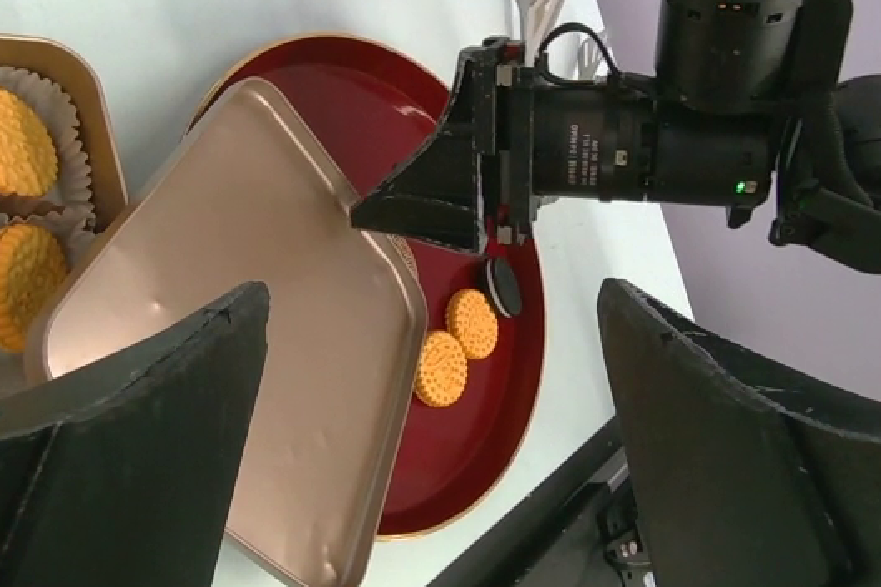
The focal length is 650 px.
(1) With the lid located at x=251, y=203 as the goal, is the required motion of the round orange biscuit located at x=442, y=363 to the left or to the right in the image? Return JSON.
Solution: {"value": "left"}
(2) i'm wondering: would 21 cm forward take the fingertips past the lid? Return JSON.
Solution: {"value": true}
